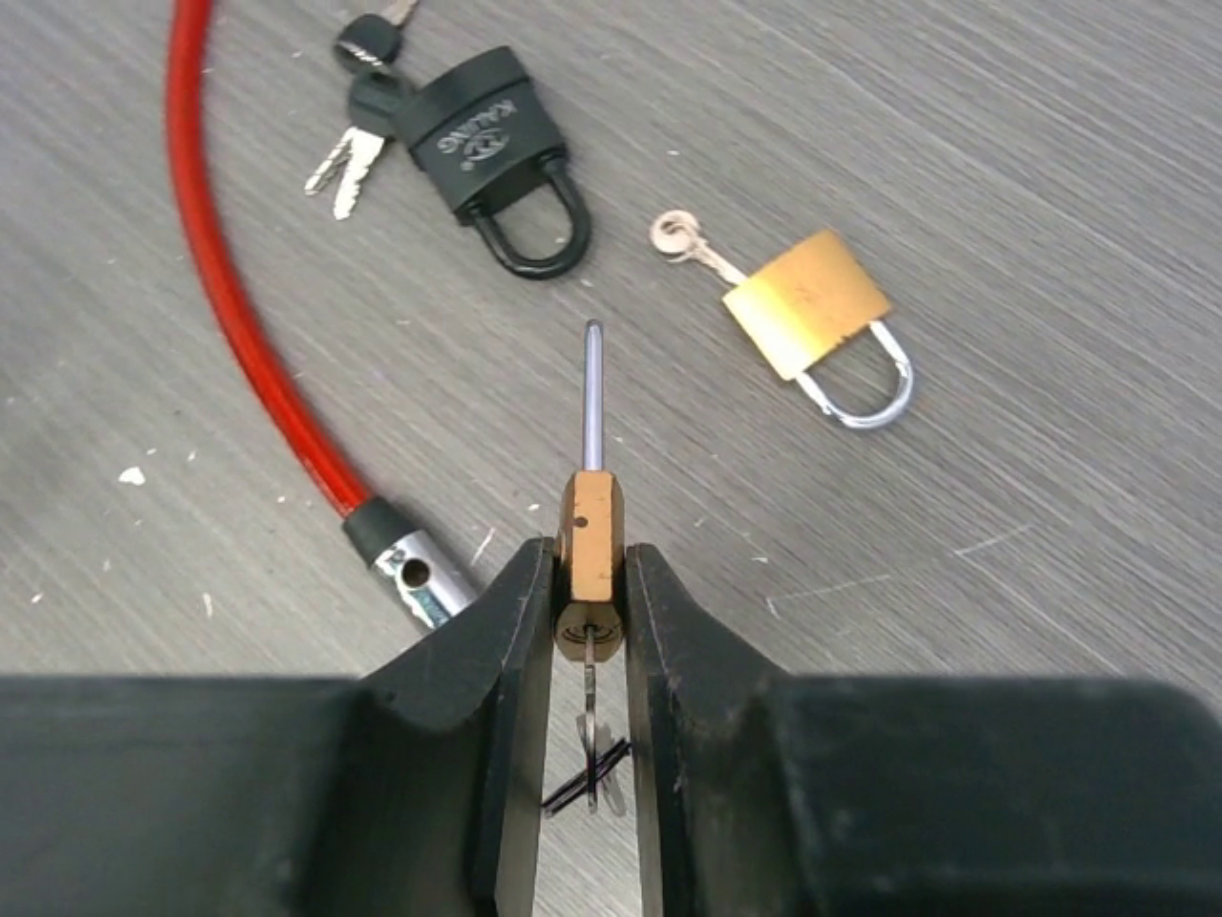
| the black padlock seen at [478, 128] tip-to-tip length | 0.09m |
| estimated width of the black padlock seen at [478, 128] | 0.05m |
| camera depth of the key seen at [379, 90] | 0.31m |
